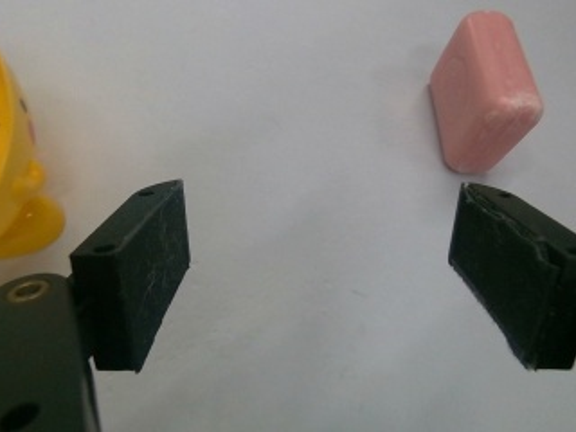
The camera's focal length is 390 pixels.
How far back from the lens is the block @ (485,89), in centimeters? 18.8 centimeters.
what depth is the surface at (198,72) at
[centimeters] 23.8 centimeters.
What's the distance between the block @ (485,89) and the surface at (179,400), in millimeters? 196 millimeters.
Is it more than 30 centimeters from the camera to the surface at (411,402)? No.
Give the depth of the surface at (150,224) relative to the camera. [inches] 3.4 inches.
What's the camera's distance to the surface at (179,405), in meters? 0.151 meters.
